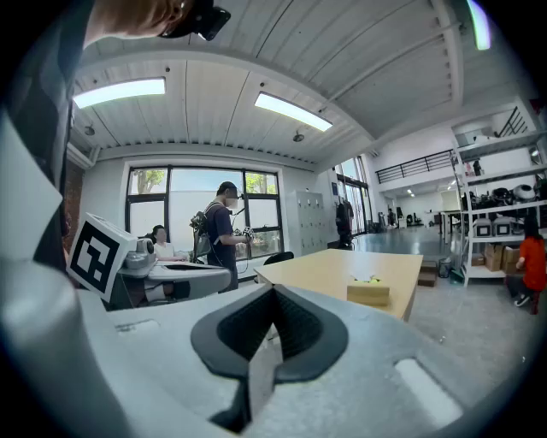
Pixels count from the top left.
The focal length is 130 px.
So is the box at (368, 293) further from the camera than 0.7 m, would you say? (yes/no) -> No
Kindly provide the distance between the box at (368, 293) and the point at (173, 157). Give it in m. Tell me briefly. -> ~3.01 m
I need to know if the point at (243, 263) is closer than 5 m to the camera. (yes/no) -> Yes
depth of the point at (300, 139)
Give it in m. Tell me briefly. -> Depth: 1.80 m.
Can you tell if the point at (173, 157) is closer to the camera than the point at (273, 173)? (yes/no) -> Yes
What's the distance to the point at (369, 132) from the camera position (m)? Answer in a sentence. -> It's 1.83 m away.
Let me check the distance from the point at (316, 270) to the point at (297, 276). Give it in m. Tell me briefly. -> roughly 0.17 m
